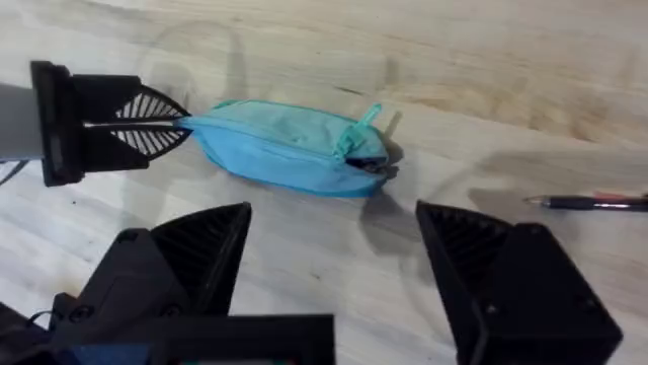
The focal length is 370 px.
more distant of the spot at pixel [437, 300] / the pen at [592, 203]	the spot at pixel [437, 300]
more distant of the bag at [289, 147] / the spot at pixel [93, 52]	the spot at pixel [93, 52]
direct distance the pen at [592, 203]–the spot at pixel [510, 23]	183 mm
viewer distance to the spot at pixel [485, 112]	362 mm
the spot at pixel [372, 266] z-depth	398 mm
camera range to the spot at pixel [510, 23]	356 mm
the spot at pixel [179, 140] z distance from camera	380 mm
